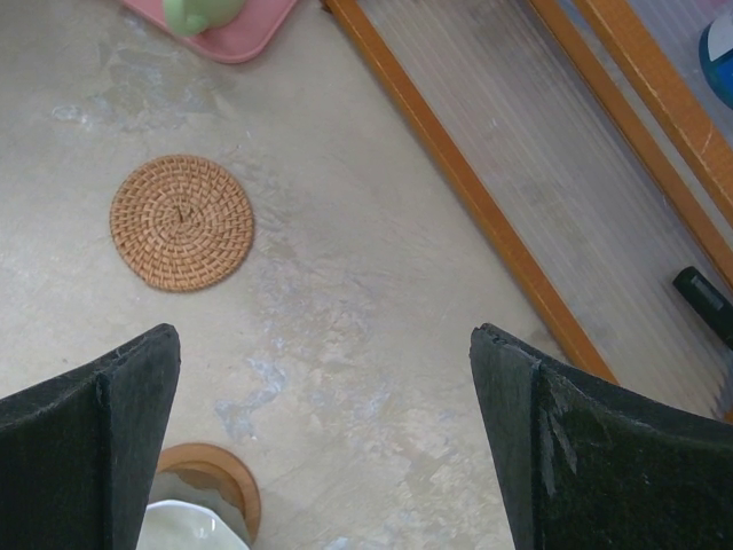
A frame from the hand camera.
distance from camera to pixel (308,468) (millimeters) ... 341
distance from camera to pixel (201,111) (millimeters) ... 367
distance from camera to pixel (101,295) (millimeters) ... 325
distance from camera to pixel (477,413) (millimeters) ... 383
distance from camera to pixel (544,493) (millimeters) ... 101
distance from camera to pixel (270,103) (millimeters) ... 383
